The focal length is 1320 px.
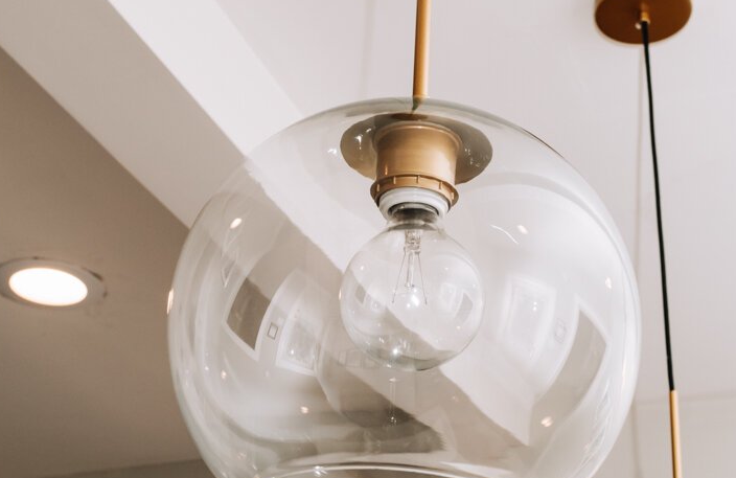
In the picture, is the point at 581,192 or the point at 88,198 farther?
the point at 88,198

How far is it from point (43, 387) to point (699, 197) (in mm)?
1294

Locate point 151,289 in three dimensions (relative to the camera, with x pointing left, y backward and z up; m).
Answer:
(0.34, -2.09, -0.08)

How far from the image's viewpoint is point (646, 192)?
1.79 metres

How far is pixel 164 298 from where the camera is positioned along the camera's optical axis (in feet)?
7.02

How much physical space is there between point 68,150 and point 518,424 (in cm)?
133

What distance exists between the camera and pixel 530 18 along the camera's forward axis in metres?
1.47

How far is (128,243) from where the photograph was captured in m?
1.97

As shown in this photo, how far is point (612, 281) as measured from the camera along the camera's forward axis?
0.56 m

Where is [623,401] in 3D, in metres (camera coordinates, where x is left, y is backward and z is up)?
(-0.11, -0.57, -0.07)

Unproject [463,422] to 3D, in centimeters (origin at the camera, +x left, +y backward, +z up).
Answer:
(-4, -53, -7)

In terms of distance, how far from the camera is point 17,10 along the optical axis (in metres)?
1.26

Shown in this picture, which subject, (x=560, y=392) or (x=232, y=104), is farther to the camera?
(x=232, y=104)

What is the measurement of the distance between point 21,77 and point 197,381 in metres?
1.15

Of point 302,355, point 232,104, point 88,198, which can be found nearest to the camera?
point 302,355

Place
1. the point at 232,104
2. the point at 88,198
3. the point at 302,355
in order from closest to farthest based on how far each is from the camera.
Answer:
the point at 302,355 → the point at 232,104 → the point at 88,198

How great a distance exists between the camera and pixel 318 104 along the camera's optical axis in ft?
5.48

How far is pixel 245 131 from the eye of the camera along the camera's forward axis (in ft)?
4.88

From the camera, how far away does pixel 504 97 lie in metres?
1.62

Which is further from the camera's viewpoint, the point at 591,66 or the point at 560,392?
the point at 591,66

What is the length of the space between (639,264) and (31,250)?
0.91 meters

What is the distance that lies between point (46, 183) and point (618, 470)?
111cm

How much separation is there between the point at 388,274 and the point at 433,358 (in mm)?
38
